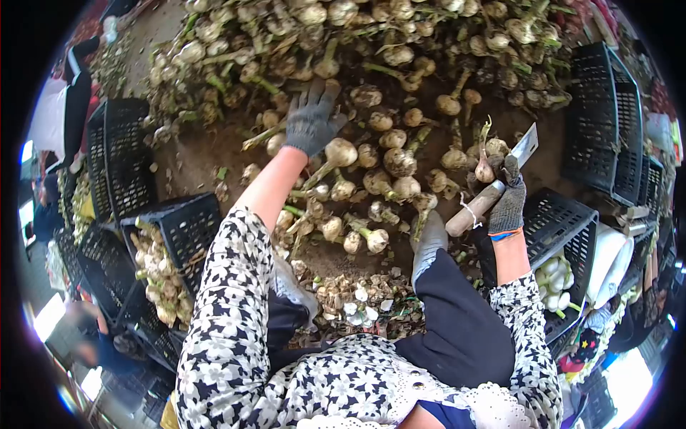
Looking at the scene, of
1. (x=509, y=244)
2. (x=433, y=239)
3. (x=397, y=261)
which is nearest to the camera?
(x=509, y=244)

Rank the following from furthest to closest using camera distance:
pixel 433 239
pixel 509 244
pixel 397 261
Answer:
pixel 397 261 → pixel 433 239 → pixel 509 244

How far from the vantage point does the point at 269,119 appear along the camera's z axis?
41.9cm

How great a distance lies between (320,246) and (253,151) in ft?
1.027

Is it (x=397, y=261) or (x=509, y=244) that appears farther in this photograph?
(x=397, y=261)

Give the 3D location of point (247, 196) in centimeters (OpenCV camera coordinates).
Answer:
(-14.4, -2.6, 25.9)

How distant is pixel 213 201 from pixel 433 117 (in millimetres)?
636

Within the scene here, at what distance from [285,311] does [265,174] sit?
36.7 centimetres

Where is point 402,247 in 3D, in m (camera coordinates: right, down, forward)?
(0.117, 0.082, 0.568)

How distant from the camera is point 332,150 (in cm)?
42.1

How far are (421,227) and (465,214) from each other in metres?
0.187

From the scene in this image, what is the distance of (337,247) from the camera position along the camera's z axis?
0.583m

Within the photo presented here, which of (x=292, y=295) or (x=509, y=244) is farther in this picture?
(x=292, y=295)

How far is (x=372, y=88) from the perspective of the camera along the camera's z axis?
39.3 cm

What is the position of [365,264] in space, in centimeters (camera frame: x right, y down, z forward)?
(1.9, 13.0, 58.7)

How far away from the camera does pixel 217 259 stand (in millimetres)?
196

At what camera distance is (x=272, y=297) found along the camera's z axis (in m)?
0.510

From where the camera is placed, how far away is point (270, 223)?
26.6cm

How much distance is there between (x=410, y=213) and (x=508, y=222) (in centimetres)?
26.5

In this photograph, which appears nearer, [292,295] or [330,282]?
[292,295]

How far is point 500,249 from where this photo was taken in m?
0.301

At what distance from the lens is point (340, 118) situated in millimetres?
368

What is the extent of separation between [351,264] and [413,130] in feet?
1.259
